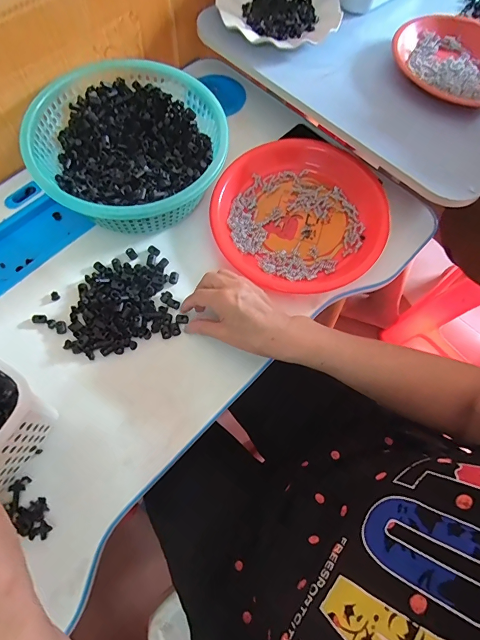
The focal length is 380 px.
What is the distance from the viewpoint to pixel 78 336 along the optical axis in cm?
44.3

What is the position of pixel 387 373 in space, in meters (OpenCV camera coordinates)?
(0.151, 0.055, 0.388)

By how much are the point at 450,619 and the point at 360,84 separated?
0.611 meters

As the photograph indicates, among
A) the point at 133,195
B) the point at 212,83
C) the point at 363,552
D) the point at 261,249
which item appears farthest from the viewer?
the point at 212,83

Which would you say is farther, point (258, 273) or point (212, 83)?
point (212, 83)

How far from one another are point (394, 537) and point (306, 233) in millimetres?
369

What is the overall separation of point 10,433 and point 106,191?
0.290 meters

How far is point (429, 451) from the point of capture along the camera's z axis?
40.8 cm

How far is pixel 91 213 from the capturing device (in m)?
0.432

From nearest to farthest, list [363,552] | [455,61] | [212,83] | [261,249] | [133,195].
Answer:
[363,552] < [133,195] < [261,249] < [455,61] < [212,83]

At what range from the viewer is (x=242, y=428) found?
60.4 centimetres

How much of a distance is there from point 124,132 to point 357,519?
535 mm

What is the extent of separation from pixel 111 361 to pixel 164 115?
352mm

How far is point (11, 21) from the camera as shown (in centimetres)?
44.0

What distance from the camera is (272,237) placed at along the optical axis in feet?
1.669

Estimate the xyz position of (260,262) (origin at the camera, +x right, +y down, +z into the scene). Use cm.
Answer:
(2.7, -7.6, 49.5)

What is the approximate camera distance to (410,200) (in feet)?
1.729

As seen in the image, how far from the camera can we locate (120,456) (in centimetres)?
41.1

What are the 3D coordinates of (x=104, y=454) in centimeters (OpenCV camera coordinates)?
(-14.7, 14.5, 40.9)

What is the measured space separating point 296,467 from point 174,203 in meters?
0.347

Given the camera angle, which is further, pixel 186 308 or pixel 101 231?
pixel 101 231

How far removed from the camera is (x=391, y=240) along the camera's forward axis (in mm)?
486

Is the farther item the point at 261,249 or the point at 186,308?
the point at 261,249
